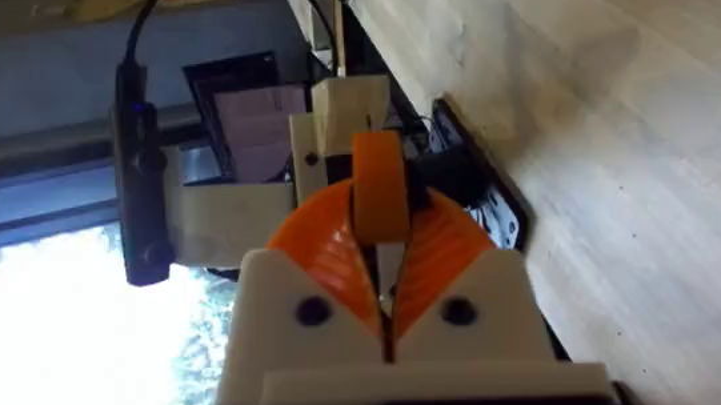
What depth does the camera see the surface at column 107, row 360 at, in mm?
3050 mm
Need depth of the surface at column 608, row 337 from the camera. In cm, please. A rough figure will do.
34 cm
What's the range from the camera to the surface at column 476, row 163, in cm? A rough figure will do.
48 cm
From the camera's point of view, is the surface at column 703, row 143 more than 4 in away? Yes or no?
yes
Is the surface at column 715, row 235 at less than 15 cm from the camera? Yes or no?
no
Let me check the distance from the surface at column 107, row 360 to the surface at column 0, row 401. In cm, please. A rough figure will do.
59 cm
